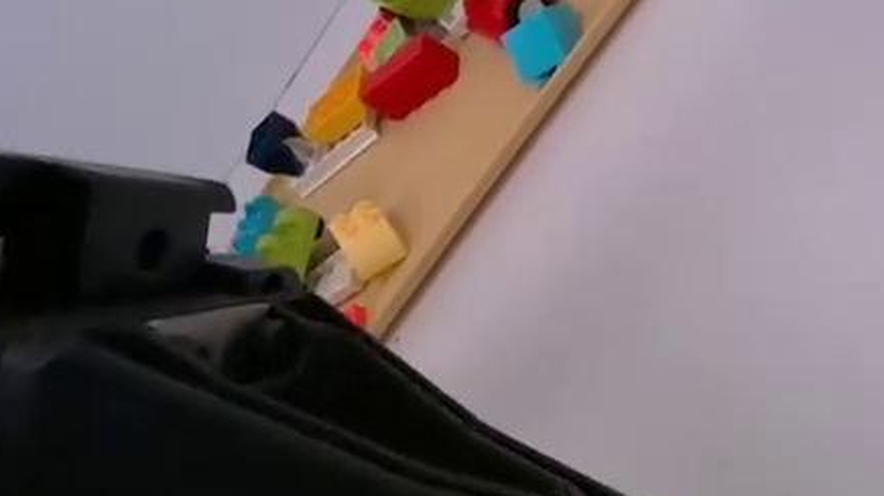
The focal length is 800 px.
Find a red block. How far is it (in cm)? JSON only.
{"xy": [419, 70], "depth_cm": 51.6}
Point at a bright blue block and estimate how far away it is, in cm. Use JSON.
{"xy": [545, 37], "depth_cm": 42.3}
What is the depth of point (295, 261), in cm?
51.6
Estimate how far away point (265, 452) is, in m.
0.088
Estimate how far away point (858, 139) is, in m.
0.295
